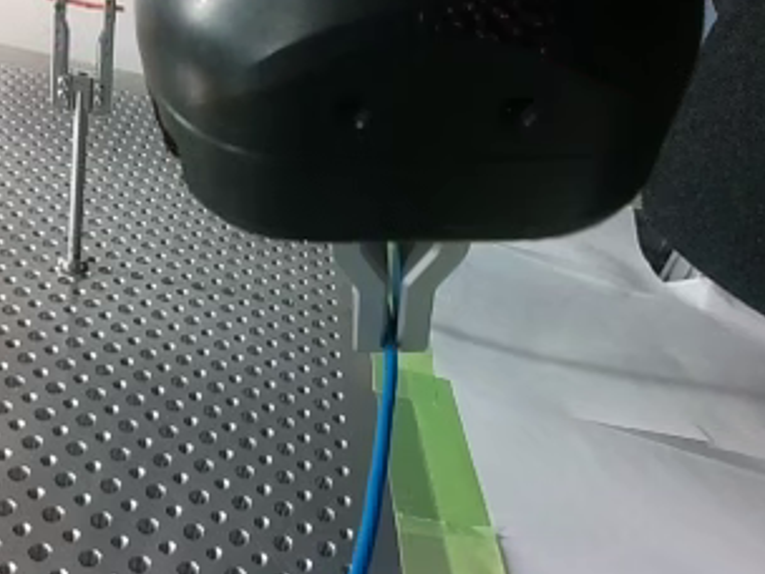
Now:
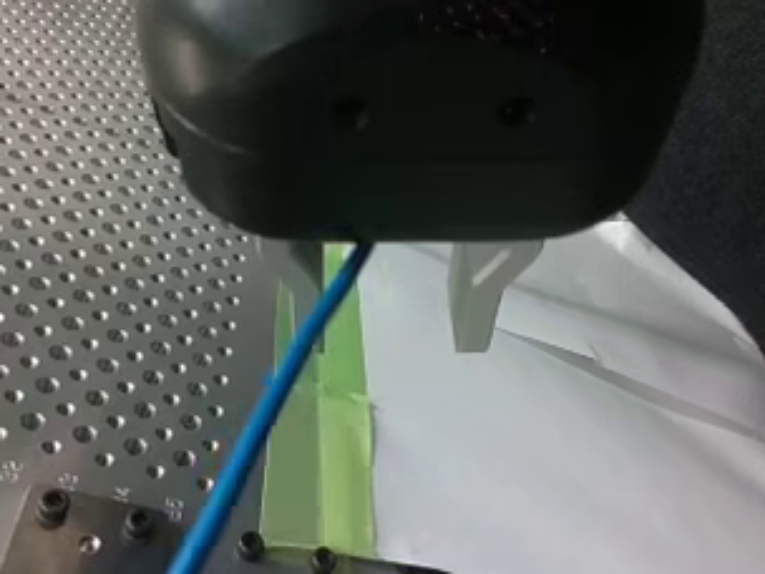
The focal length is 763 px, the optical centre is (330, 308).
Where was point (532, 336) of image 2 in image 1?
[638, 425]
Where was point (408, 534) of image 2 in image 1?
out of view
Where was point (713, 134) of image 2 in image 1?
out of view
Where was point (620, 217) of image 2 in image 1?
[694, 273]
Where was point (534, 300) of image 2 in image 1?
[632, 386]
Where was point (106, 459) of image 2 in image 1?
out of view
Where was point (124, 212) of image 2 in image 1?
[225, 369]
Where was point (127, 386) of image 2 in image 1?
[262, 557]
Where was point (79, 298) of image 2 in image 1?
[200, 468]
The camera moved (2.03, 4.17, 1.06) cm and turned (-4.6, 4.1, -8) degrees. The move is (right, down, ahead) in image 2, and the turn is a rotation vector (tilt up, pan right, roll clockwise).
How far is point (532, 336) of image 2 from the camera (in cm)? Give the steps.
Same point in image 1: (638, 425)
Lens distortion: small
Corrected for the turn = (638, 425) rotated by (4.6, -4.1, 8) degrees = (559, 397)
Parallax in y = 397 - 336 = 61 px
Pixels from centre = 397 - 308 = 89 px
Depth = (focal length * move down - pixels from centre * move ahead) / parallax = (763 * 4.17 - 89 * 1.06) / 61 = (3181.71 - 94.34) / 61 = 3087.37 / 61 = 50.6 cm
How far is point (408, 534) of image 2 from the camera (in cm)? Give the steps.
Same point in image 1: out of view, so can't triangulate
Depth: about 32.9 cm
